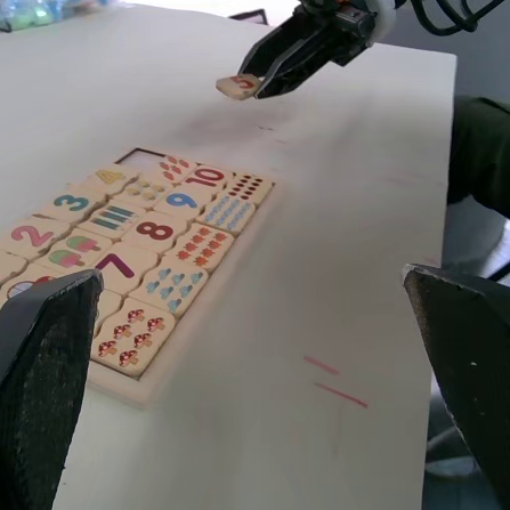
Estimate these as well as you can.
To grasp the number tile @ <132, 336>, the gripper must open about 0.028 meters.
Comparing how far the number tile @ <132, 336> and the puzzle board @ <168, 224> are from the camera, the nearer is the number tile.
